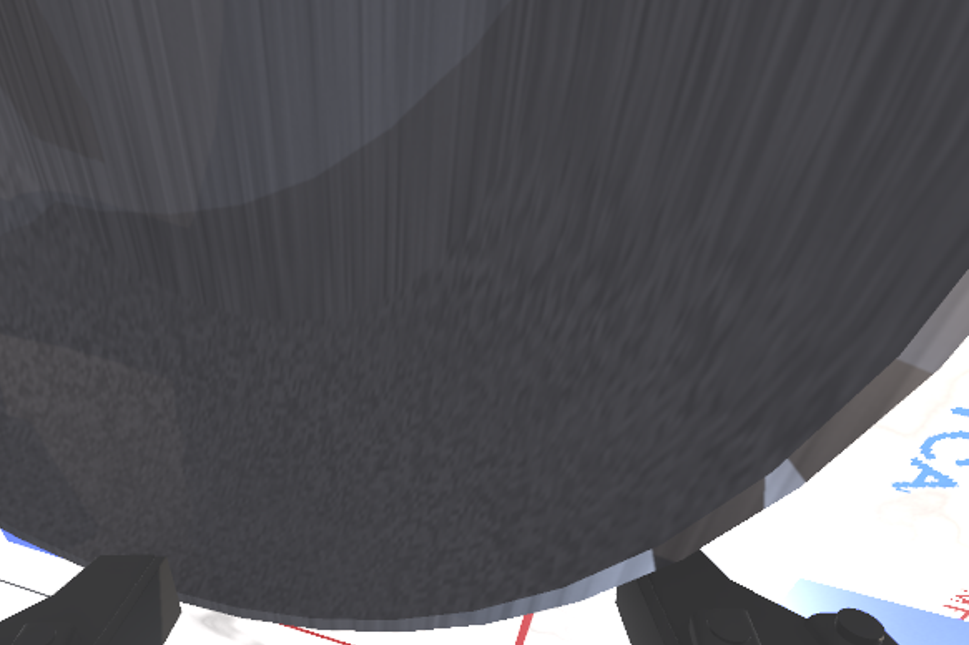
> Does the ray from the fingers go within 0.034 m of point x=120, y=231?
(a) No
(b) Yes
(a) No
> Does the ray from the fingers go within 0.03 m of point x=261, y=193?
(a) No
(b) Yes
(a) No
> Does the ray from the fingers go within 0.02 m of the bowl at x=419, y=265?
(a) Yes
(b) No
(b) No
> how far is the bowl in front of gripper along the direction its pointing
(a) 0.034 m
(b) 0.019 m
(b) 0.019 m
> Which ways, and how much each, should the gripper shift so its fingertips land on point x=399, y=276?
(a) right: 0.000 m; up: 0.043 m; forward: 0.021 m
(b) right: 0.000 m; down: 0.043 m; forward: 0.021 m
(a) right: 0.000 m; up: 0.043 m; forward: 0.021 m
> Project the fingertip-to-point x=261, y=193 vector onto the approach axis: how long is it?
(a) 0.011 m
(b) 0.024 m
(b) 0.024 m
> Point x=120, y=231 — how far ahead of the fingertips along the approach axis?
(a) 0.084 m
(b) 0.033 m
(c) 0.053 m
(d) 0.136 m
(b) 0.033 m
